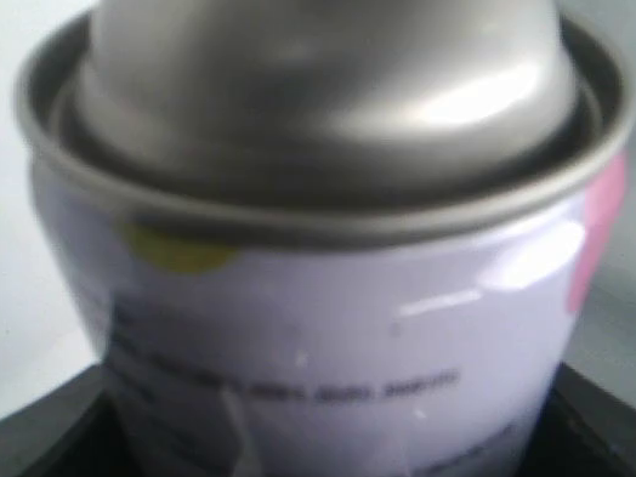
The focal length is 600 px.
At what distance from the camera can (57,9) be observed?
0.188 m

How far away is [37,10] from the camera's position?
183 mm

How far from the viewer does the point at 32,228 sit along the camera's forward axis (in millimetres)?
188

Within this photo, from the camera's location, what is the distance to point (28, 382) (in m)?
0.191

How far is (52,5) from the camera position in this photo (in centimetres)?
18.7

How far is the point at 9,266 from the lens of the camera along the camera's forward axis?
0.600 feet

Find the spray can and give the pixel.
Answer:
[335, 362]
